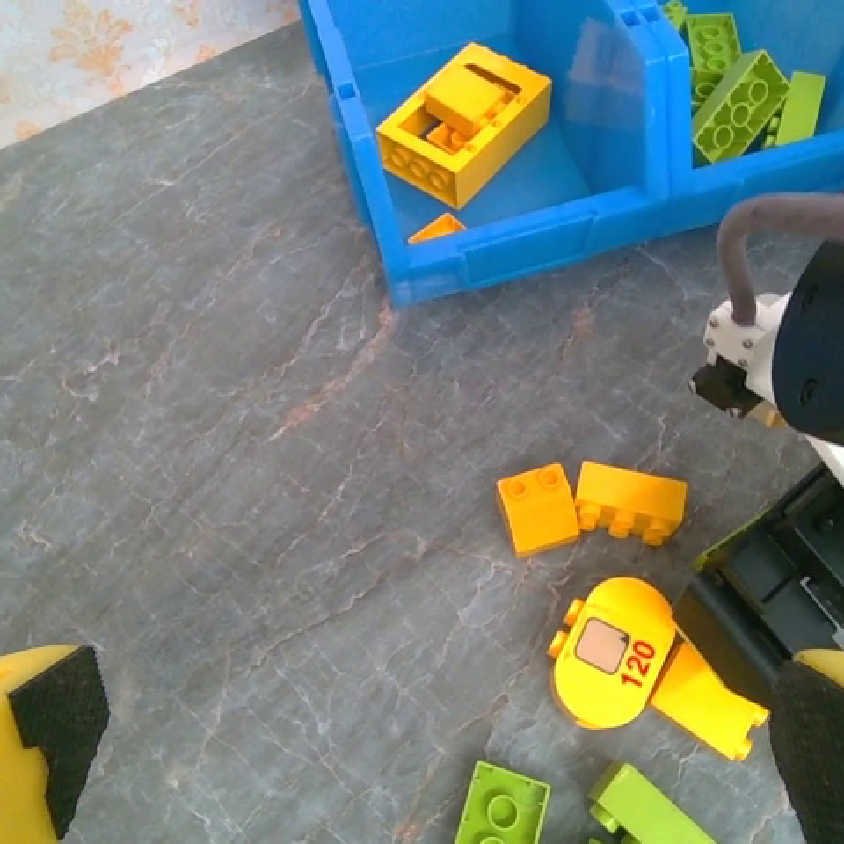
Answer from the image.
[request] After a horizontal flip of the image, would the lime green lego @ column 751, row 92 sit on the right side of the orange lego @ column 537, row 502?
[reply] no
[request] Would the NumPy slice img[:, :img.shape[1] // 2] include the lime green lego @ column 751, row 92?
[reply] no
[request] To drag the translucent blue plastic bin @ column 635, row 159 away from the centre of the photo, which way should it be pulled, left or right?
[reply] right
